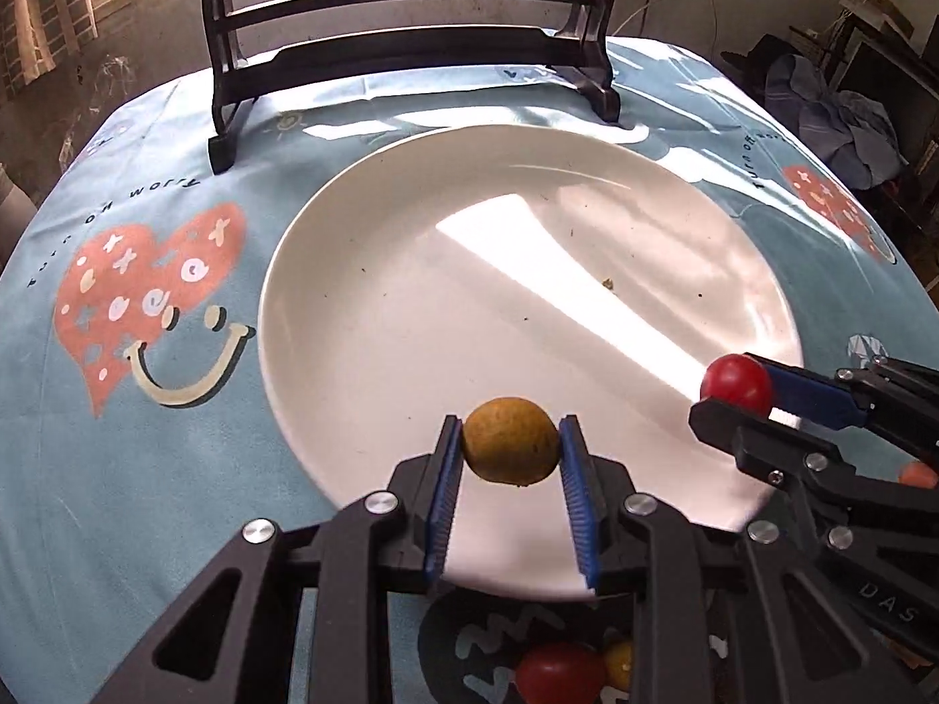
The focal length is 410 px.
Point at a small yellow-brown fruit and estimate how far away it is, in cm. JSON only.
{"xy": [510, 451], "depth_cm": 10.6}
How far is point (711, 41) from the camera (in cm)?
92.2
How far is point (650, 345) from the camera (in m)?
0.193
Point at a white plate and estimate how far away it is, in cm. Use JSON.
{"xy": [443, 245], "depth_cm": 21.3}
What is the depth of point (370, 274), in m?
0.195
